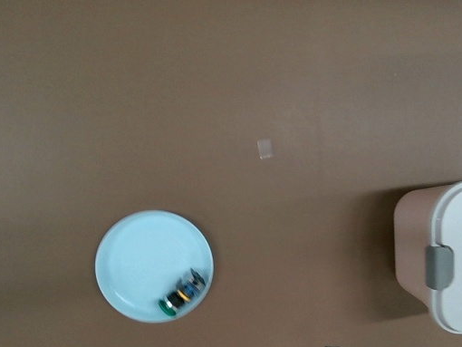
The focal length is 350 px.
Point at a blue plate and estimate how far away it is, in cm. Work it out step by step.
Location: (146, 263)
Opposite edges: (95, 266), (213, 266)
Size in the image = 213 - 95 = 118 px
True size ≈ 18.8 cm
Depth = focal length × true size / size in the image = 350 × 18.8 / 118 = 55.8 cm
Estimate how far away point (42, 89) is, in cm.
51.6
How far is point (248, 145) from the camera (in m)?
0.583
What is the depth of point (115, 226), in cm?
54.7
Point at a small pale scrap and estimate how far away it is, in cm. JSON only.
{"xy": [264, 148], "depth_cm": 58.8}
